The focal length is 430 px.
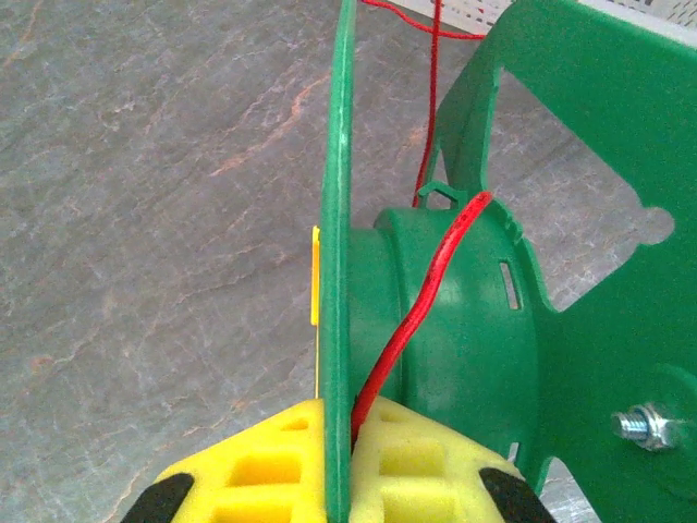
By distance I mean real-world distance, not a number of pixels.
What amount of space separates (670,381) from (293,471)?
71 millimetres

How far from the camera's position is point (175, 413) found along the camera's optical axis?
1.122 feet

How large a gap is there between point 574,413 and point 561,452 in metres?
0.012

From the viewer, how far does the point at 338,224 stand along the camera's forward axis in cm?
6.3

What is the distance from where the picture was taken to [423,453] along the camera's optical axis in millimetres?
71

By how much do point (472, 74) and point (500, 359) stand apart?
0.396ft

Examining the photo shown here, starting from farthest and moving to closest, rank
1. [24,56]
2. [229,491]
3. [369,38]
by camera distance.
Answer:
[24,56], [369,38], [229,491]

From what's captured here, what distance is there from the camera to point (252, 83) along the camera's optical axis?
40.3cm

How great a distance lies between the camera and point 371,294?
0.129 m

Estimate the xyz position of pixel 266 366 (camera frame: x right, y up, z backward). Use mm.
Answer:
(-62, -84, -344)

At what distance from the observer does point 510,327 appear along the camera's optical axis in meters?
0.128

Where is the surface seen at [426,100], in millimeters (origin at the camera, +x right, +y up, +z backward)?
(74, 144, -382)

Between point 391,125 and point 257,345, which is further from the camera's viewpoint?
point 391,125

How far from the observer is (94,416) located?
1.141ft

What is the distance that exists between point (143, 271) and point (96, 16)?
282 mm

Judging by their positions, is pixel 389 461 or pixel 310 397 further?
pixel 310 397

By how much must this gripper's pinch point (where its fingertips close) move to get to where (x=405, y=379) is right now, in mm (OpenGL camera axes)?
(16, 2, -28)

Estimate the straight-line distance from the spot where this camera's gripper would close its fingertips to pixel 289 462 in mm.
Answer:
23

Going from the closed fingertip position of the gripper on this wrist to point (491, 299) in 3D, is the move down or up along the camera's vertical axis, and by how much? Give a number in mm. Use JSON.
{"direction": "up", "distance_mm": 23}

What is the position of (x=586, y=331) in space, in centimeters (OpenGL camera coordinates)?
(6.0, -1.7, -10.5)

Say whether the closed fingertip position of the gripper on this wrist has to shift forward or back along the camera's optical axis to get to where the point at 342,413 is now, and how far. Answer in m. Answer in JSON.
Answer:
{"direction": "back", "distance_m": 0.033}

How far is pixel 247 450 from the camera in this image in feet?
0.233

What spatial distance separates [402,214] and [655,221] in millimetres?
296

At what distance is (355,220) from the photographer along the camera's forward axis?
364mm

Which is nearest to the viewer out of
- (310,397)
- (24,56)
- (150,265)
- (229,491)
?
(229,491)

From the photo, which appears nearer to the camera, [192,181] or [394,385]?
[394,385]

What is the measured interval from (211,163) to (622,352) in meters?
0.363
